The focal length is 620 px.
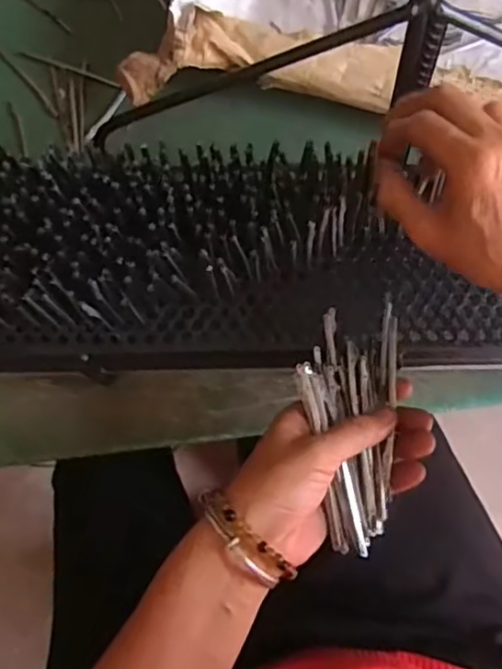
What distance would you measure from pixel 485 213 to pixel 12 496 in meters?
0.98

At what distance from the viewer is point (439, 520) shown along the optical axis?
483 millimetres

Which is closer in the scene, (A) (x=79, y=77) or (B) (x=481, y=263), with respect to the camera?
(B) (x=481, y=263)

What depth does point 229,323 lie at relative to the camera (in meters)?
0.42

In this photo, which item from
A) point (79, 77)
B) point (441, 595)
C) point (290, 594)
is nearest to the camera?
point (441, 595)

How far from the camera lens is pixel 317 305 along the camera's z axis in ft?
1.39

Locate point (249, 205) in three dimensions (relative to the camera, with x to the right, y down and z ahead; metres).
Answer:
(0.000, -0.083, 0.389)

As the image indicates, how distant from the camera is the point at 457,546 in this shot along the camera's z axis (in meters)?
0.47

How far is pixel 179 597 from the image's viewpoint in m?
0.34

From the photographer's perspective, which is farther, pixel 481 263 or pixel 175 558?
pixel 175 558

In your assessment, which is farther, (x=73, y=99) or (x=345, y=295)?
(x=73, y=99)

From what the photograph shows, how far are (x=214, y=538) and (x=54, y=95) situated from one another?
1.408 feet

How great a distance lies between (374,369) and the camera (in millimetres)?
396

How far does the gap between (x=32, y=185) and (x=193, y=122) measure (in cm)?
20.6

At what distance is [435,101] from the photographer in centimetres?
31.6

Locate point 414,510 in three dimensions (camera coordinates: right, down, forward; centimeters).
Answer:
(12.9, 13.7, 49.0)

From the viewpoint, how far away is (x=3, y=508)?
1.08 metres

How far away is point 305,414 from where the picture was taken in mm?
380

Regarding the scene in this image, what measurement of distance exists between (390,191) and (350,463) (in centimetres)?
16.3

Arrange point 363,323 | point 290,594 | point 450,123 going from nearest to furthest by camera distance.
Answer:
point 450,123 < point 363,323 < point 290,594

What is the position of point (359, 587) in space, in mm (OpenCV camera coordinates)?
(84, 192, 487)

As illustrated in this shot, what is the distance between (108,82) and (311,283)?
0.992 ft

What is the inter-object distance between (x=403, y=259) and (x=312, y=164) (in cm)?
9.2
